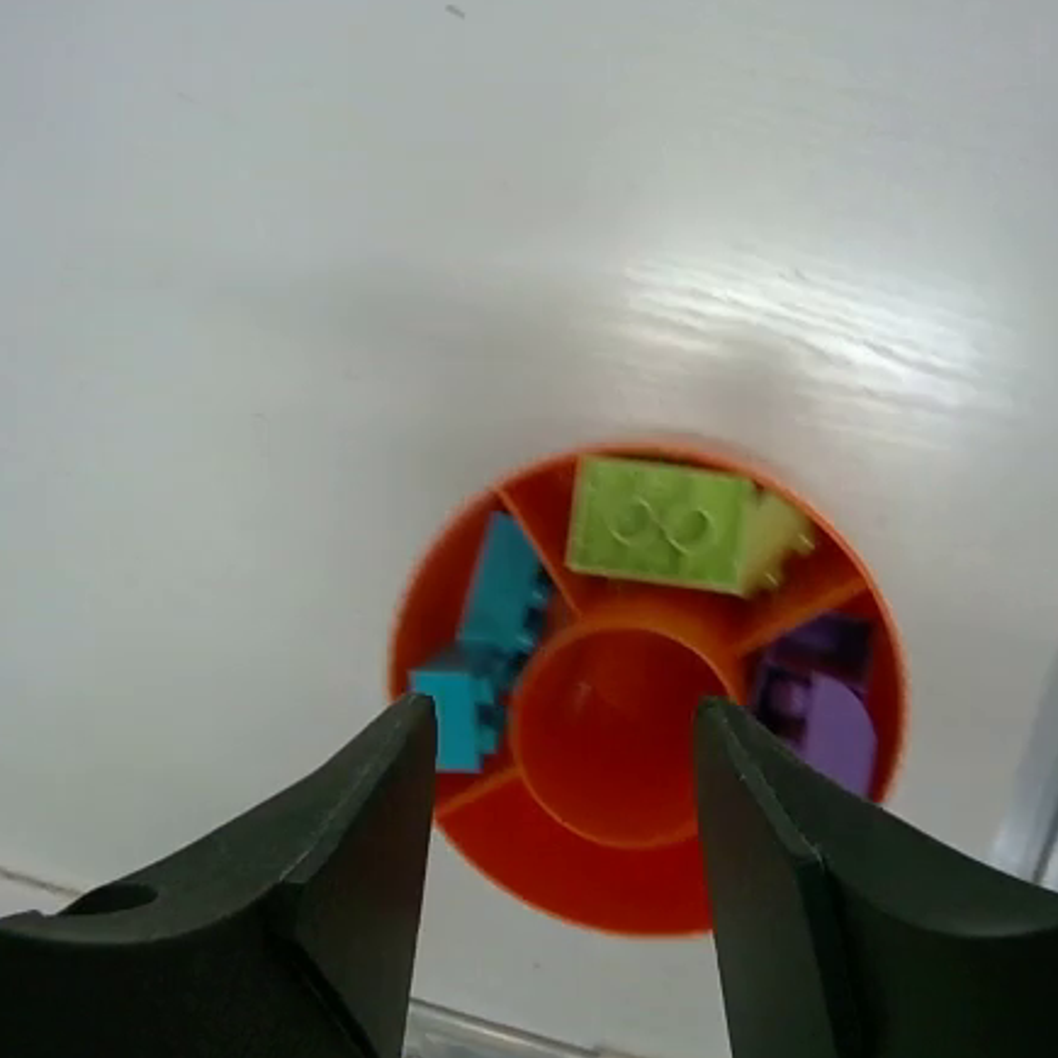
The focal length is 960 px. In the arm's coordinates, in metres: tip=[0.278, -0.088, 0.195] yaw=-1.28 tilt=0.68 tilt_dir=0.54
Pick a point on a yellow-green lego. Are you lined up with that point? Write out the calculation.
Yellow-green lego: at (655, 521)
Spot straight below the gripper: (650, 576)
Error right in the image ≈ 0.001 m
Error up in the image ≈ 0.014 m
Image right, in the arm's axes = (cos(yaw), sin(yaw)) = (cos(-1.28), sin(-1.28)) = (0.287, -0.958)
Image up, in the arm's axes = (-sin(yaw), cos(yaw)) = (0.958, 0.287)
Move = error right × image right + error up × image up = 0.001 × (0.287, -0.958) + 0.014 × (0.958, 0.287) = (0.014, 0.003) m
Goal = tip + move = (0.278, -0.088) + (0.014, 0.003) = (0.292, -0.085) m
Length of the move = √(0.014² + 0.003²) = 0.014 m
Lined up (within 0.02 m)? 0.014 < 0.02, so yes
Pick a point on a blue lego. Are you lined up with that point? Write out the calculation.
Blue lego: at (468, 679)
Spot straight below the gripper: (650, 576)
Error right in the image ≈ -0.054 m
Error up in the image ≈ -0.034 m
Image right, in the arm's axes = (cos(yaw), sin(yaw)) = (cos(-1.28), sin(-1.28)) = (0.287, -0.958)
Image up, in the arm's axes = (-sin(yaw), cos(yaw)) = (0.958, 0.287)
Move = error right × image right + error up × image up = -0.054 × (0.287, -0.958) + (-0.034) × (0.958, 0.287) = (-0.048, 0.042) m
Goal = tip + move = (0.278, -0.088) + (-0.048, 0.042) = (0.230, -0.046) m
Length of the move = √((-0.048)² + 0.042²) = 0.064 m
Lined up (within 0.02 m)? 0.064 ≥ 0.02, so no
